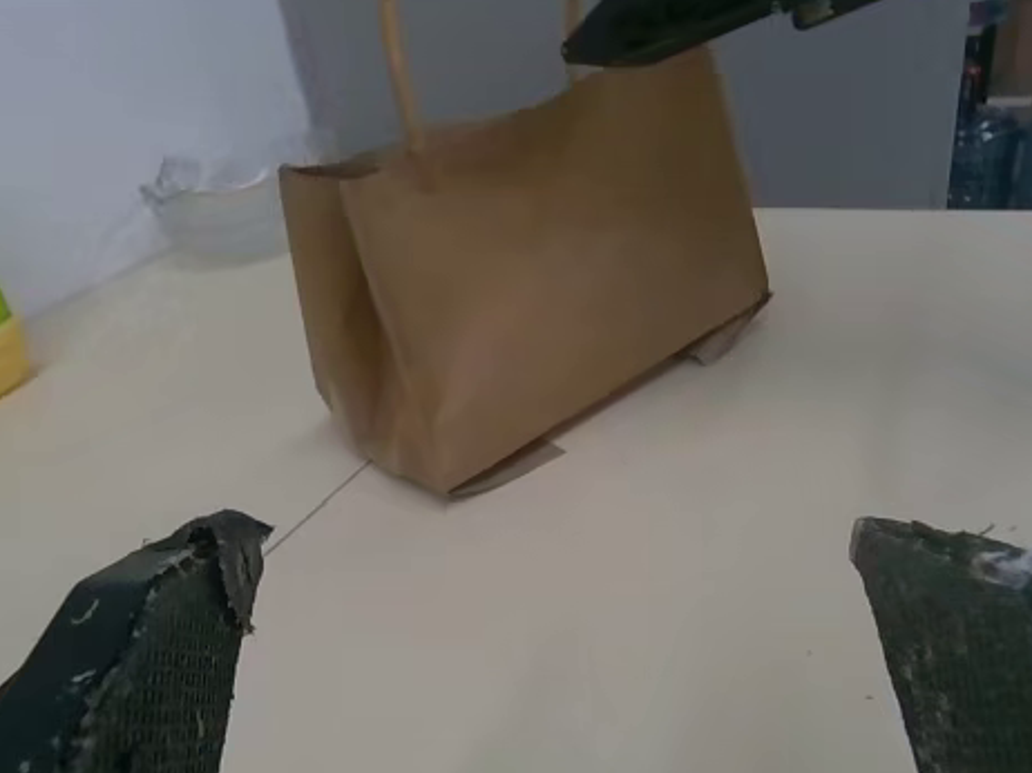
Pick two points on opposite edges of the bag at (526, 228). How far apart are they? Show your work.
Physical span ≈ 17.8 cm
Opposite edges: (427, 485), (585, 79)
Span in pixels = √((585 - 427)² + (485 - 79)²) = 436 px
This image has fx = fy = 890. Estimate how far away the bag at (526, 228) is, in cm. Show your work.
Distance = focal length · physical span / span in pixels = 890 · 17.8 / 436 = 36.3 cm
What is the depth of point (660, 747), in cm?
23.9
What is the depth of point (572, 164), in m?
0.365
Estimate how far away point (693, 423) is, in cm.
37.4
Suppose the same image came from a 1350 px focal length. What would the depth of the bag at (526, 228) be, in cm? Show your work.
Distance = focal length · physical span / span in pixels = 1350 · 17.8 / 436 = 55.1 cm
